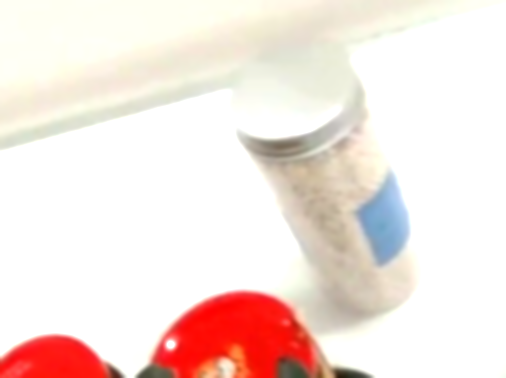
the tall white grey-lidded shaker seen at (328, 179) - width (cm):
5.7
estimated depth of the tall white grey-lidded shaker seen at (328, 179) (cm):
34.3
